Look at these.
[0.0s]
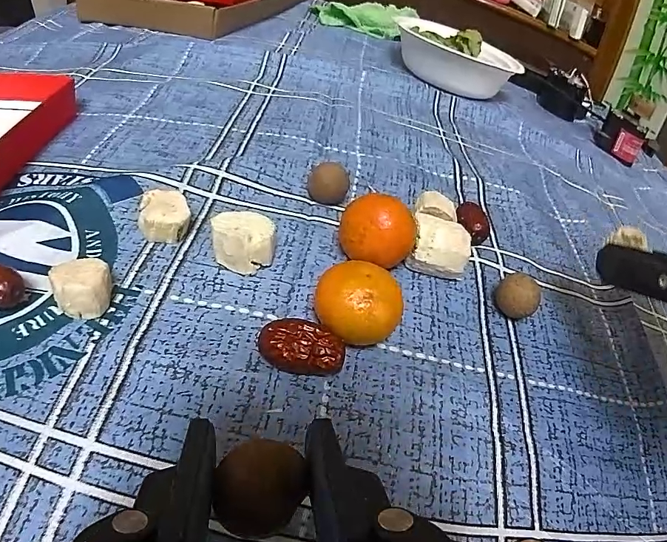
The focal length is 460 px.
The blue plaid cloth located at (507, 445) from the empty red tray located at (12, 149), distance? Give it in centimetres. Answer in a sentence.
The distance separating the blue plaid cloth located at (507, 445) and the empty red tray located at (12, 149) is roughly 27.8 cm.
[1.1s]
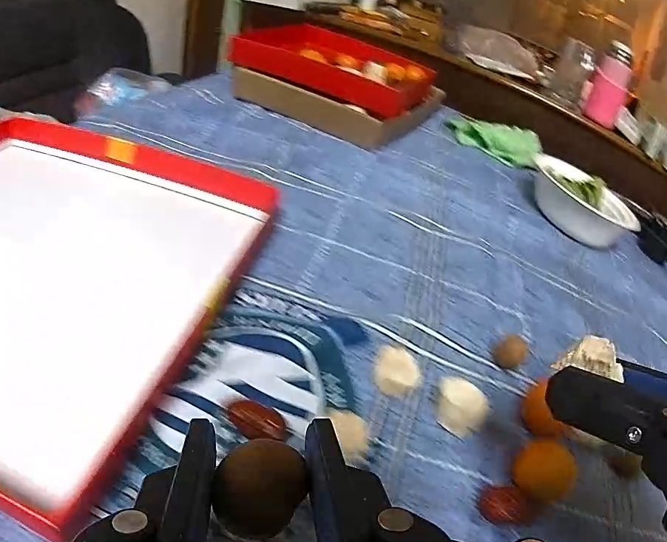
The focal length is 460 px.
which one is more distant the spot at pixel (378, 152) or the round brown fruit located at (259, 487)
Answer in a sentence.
Given the spot at pixel (378, 152) and the round brown fruit located at (259, 487), the farther one from the lens is the spot at pixel (378, 152).
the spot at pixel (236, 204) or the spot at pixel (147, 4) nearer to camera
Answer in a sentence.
Between the spot at pixel (147, 4) and the spot at pixel (236, 204), the nearer to the camera turns out to be the spot at pixel (236, 204).
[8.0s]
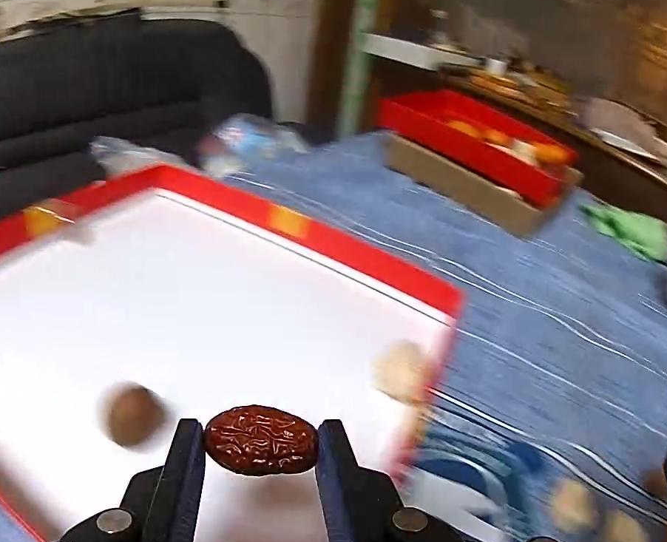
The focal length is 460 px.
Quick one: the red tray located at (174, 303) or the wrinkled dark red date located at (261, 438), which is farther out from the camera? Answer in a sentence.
Depth comparison of the wrinkled dark red date located at (261, 438) and the red tray located at (174, 303): the farther is the red tray.
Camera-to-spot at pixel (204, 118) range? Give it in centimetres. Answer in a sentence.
The depth of the spot at pixel (204, 118) is 117.3 cm.
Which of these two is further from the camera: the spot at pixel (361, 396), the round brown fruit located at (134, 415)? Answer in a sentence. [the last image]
Of the spot at pixel (361, 396) and the round brown fruit located at (134, 415), the one farther from the camera is the spot at pixel (361, 396).
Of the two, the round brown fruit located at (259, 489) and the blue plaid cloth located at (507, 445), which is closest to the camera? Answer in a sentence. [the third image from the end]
In the comparison between the round brown fruit located at (259, 489) and the blue plaid cloth located at (507, 445), the closer to the camera is the round brown fruit.
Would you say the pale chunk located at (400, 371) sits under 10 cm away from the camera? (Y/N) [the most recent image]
N
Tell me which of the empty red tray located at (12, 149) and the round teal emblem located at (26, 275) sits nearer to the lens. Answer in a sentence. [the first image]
When the empty red tray located at (12, 149) and the round teal emblem located at (26, 275) are compared by distance to the camera, the closer is the round teal emblem.
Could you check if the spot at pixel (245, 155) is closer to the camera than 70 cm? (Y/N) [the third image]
N
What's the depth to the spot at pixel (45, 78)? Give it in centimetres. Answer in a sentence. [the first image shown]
The estimated depth of the spot at pixel (45, 78) from the camera is 25.0 cm.
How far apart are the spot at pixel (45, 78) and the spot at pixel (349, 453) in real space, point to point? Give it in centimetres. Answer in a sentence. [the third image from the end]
A straight line from the spot at pixel (45, 78) to the spot at pixel (349, 453) would be 30.2 cm long.
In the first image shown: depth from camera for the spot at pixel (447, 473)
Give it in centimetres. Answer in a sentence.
The camera is separated from the spot at pixel (447, 473) by 14.4 cm.
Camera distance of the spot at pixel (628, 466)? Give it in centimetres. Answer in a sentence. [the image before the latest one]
The z-distance from the camera to the spot at pixel (628, 466) is 23.1 cm.
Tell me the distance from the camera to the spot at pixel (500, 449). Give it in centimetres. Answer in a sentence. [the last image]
The photo places the spot at pixel (500, 449) at a depth of 22.1 cm.
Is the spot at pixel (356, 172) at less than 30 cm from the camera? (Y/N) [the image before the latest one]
N
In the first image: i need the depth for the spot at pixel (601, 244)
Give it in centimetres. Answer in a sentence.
From the look of it, the spot at pixel (601, 244) is 29.7 cm from the camera.
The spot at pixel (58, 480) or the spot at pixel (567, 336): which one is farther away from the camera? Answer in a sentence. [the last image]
Between the spot at pixel (58, 480) and the spot at pixel (567, 336), the greater distance from the camera belongs to the spot at pixel (567, 336).
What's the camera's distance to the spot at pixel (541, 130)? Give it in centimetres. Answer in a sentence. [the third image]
The spot at pixel (541, 130) sits 89.7 cm from the camera.
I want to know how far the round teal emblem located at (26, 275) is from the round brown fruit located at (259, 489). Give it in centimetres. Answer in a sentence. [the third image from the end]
The distance separating the round teal emblem located at (26, 275) and the round brown fruit located at (259, 489) is roughly 14.2 cm.
